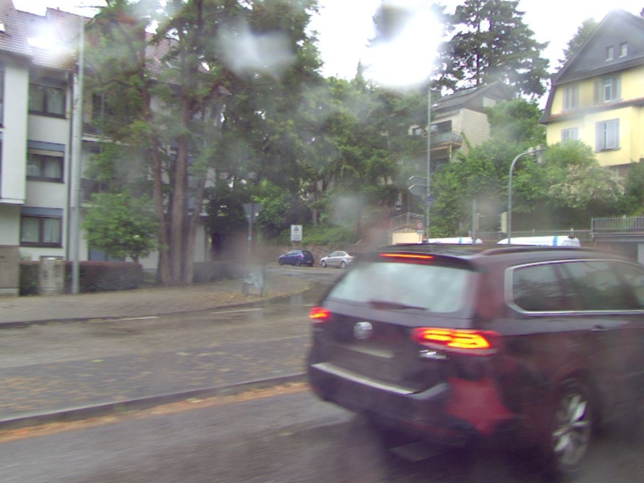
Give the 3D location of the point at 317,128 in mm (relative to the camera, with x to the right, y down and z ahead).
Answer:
(-305, -5534, 27985)

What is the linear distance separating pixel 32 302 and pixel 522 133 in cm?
4082

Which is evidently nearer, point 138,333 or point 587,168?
point 138,333

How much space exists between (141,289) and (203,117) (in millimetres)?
6205

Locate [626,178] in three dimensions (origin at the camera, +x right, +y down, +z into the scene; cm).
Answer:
(1968, -396, 3878)

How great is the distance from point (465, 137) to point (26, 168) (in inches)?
1544

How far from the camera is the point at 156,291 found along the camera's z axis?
14447 millimetres

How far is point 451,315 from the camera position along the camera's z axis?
3394mm

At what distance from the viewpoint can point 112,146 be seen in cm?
1853

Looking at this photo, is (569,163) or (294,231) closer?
(569,163)

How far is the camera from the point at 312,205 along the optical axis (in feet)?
195

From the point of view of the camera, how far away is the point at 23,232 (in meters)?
21.4

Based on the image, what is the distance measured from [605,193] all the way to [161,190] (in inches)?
1160

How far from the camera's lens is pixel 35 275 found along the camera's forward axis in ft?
47.3

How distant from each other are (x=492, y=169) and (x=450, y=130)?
35.9 ft

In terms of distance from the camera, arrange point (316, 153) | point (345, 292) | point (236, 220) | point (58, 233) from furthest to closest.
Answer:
point (316, 153) > point (236, 220) > point (58, 233) > point (345, 292)

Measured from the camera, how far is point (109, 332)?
16.4 metres

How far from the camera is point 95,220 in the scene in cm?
1708

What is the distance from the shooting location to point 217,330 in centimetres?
809

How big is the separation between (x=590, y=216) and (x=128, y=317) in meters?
30.3

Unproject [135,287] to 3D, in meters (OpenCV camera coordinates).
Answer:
(-5.34, 1.28, 14.97)

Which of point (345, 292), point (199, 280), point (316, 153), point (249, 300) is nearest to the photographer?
point (345, 292)

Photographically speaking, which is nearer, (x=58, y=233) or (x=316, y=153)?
(x=58, y=233)
